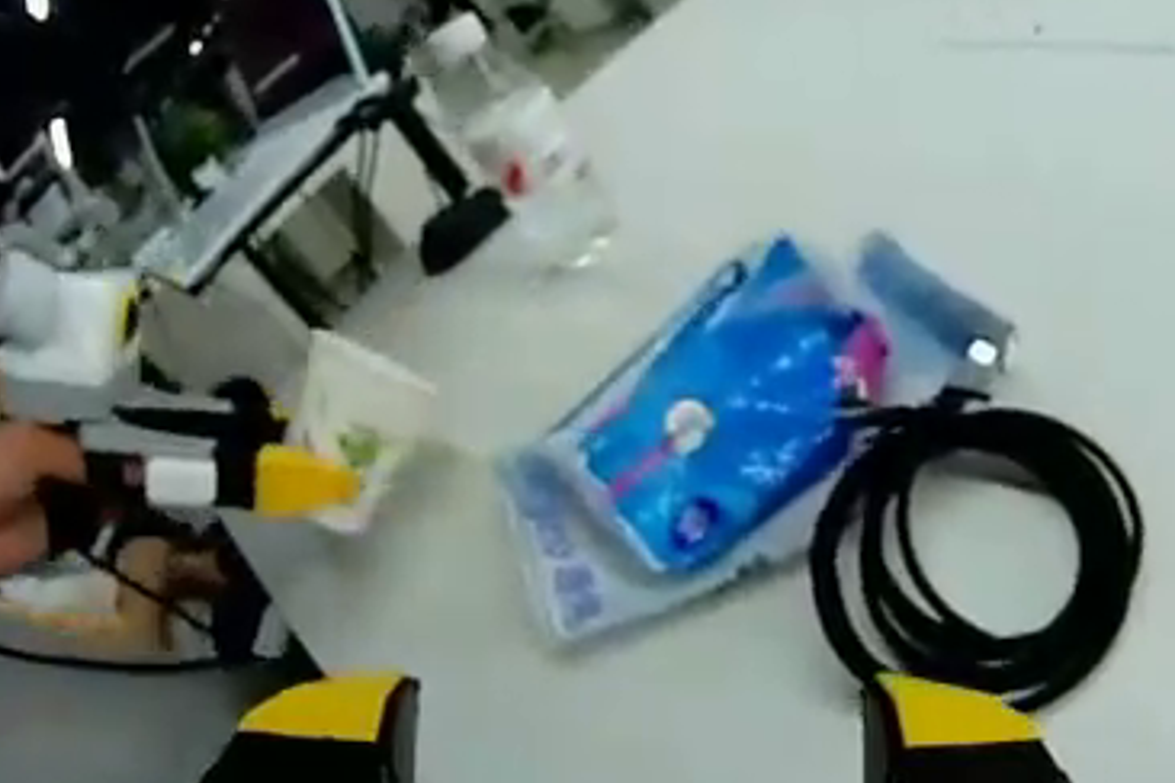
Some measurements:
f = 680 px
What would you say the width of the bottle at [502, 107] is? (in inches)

2.3

